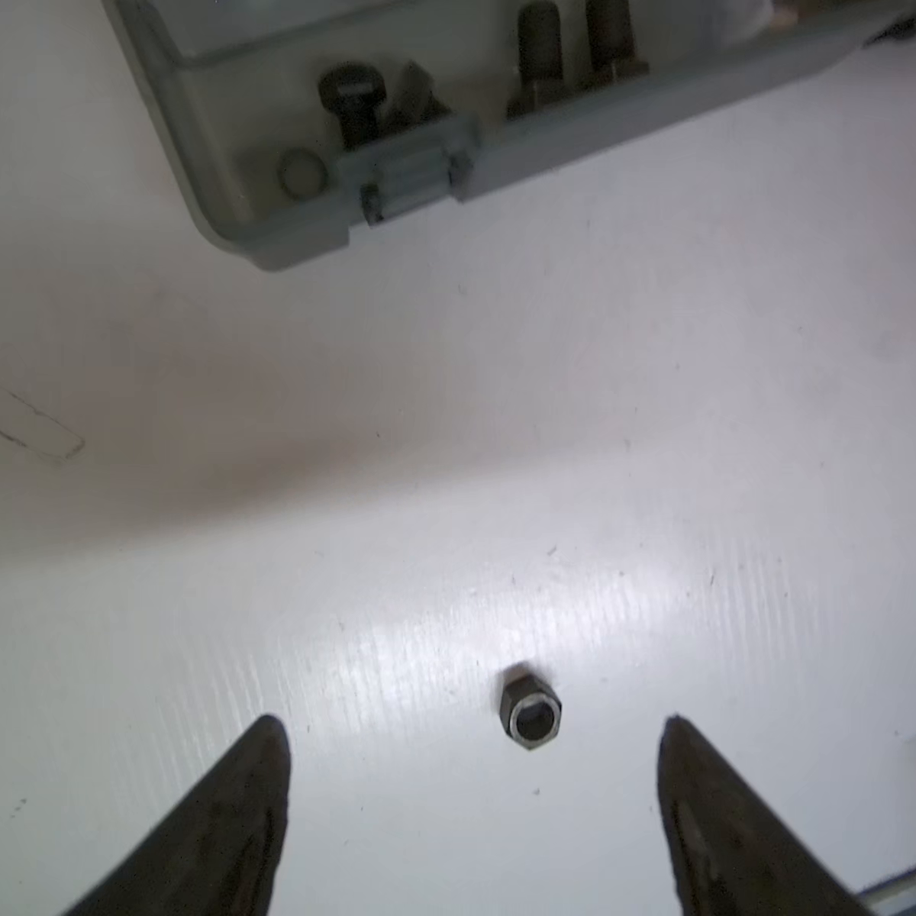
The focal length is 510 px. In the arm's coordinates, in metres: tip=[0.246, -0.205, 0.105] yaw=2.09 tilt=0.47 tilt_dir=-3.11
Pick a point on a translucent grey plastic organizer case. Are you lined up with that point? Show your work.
Translucent grey plastic organizer case: at (229, 62)
Spot straight below the gripper: (414, 590)
Offset right in the picture ≈ -0.057 m
Offset up in the picture ≈ 0.160 m
Picture right, in the arm's axes = (cos(yaw), sin(yaw)) = (cos(2.09), sin(2.09)) = (-0.496, 0.868)
Picture up, in the arm's axes = (-sin(yaw), cos(yaw)) = (-0.868, -0.496)
Move = offset right · picture right + offset up · picture up = -0.057 · (-0.496, 0.868) + 0.160 · (-0.868, -0.496) = (-0.111, -0.129) m
Goal = tip + move = (0.246, -0.205) + (-0.111, -0.129) = (0.135, -0.334) m
Length of the move = √((-0.111)² + (-0.129)²) = 0.170 m
Lined up (within 0.02 m)? 0.170 ≥ 0.02, so no
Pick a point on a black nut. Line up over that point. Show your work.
Black nut: at (530, 701)
Spot straight below the gripper: (414, 590)
Offset right in the picture ≈ 0.040 m
Offset up in the picture ≈ -0.038 m
Picture right, in the arm's axes = (cos(yaw), sin(yaw)) = (cos(2.09), sin(2.09)) = (-0.496, 0.868)
Picture up, in the arm's axes = (-sin(yaw), cos(yaw)) = (-0.868, -0.496)
Move = offset right · picture right + offset up · picture up = 0.040 · (-0.496, 0.868) + (-0.038) · (-0.868, -0.496) = (0.013, 0.054) m
Goal = tip + move = (0.246, -0.205) + (0.013, 0.054) = (0.259, -0.151) m
Length of the move = √(0.013² + 0.054²) = 0.056 m
Lined up to begin with (within 0.02 m)? 0.056 ≥ 0.02, so no
